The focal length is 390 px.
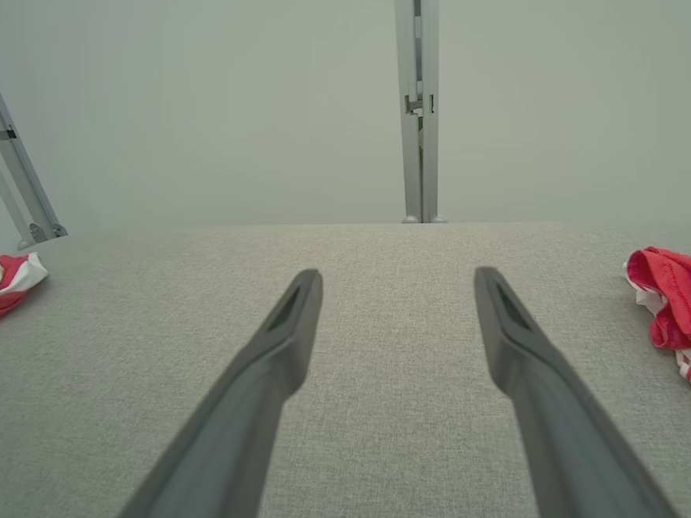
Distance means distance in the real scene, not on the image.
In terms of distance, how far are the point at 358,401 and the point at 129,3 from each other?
94.9 centimetres

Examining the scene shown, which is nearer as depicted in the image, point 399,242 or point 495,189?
point 399,242

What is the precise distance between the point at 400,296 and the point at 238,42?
27.67 inches

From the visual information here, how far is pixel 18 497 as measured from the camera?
25.3 centimetres

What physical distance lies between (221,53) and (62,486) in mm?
807

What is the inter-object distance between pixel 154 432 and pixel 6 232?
3.261 ft

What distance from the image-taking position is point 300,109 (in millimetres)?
833

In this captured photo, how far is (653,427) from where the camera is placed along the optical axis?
0.221m

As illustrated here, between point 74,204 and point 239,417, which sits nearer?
point 239,417

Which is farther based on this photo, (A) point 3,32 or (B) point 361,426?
(A) point 3,32

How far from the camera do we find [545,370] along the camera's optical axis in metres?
0.073

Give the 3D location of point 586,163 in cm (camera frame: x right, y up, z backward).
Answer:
(48.6, 19.2, -72.8)

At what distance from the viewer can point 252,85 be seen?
834 mm

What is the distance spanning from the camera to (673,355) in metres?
0.263

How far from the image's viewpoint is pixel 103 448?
27.0 cm

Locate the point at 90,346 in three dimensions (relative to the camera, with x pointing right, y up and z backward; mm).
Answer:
(-225, -77, -362)

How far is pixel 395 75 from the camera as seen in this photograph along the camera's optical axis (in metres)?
0.754

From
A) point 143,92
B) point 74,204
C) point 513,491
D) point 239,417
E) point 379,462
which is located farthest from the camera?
point 74,204

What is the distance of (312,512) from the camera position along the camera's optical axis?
8.57 inches

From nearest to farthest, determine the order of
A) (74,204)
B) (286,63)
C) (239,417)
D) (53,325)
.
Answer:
(239,417) < (53,325) < (286,63) < (74,204)

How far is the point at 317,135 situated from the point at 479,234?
0.503m

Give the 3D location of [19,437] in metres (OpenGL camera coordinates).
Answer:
(-0.230, -0.127, -0.289)

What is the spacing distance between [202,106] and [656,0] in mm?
902
